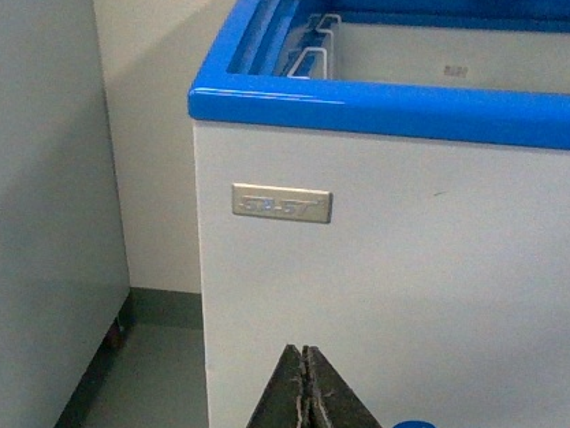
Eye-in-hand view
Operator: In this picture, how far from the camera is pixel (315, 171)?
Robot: Around 38 centimeters.
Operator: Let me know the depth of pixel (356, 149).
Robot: It's about 37 centimeters away.
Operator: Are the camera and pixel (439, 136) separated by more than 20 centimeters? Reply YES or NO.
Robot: YES.
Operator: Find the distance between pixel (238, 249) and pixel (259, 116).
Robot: Roughly 11 centimeters.
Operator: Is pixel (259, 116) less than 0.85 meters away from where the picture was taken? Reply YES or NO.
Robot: YES.
